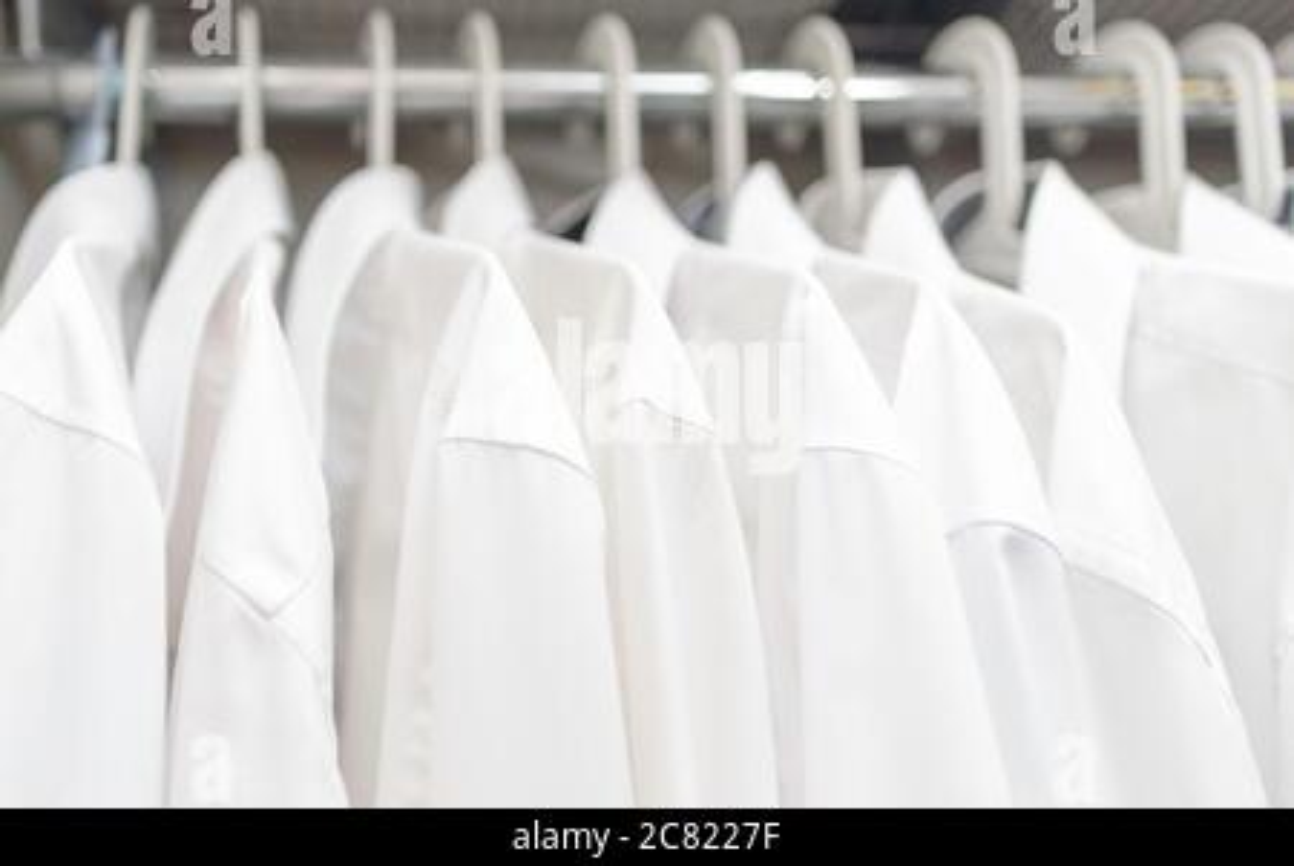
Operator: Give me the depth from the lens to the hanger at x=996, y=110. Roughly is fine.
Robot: 899mm
